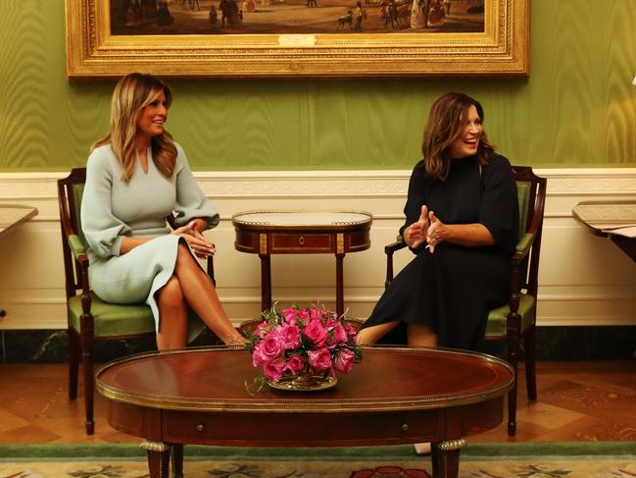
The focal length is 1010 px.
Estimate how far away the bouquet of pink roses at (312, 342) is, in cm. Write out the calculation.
Endpoints: (249, 351), (361, 351)
Actual size ≈ 34.0 cm
Size in the image = 361 - 249 = 112 px
Distance = focal length * actual size / size in the image = 1010 * 34.0 / 112 = 306.6 cm
